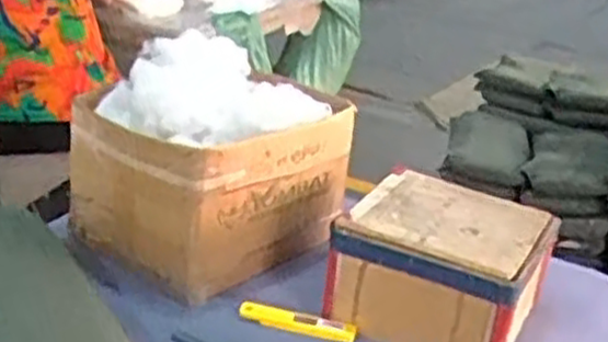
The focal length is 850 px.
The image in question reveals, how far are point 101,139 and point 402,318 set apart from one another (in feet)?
1.350

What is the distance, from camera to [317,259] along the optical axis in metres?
1.173

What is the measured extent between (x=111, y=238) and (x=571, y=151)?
1662mm

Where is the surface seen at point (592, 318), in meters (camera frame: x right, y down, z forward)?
(0.370, 0.190, 1.108)

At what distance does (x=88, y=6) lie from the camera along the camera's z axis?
204.5cm

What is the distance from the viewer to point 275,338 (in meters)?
0.941

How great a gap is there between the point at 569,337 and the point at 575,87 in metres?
1.761

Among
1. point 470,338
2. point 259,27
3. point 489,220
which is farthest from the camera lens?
point 259,27

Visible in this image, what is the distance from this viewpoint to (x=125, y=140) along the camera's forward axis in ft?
3.208

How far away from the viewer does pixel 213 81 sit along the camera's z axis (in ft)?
3.464

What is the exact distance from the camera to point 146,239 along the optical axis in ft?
3.260

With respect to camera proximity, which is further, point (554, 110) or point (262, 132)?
point (554, 110)

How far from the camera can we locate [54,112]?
2.115 meters

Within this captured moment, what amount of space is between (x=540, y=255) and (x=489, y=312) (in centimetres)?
13.5

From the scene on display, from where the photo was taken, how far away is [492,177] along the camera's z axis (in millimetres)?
2243

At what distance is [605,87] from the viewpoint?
2695mm

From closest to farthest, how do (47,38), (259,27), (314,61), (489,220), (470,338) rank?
(470,338), (489,220), (47,38), (259,27), (314,61)

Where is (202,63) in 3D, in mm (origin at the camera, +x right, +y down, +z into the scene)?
(-128, -136, 1070)

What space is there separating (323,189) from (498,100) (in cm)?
154.6

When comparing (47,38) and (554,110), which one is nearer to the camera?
(47,38)

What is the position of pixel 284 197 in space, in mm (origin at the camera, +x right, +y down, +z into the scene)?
(-24, 33, 1046)

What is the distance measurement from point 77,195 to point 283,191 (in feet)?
0.871
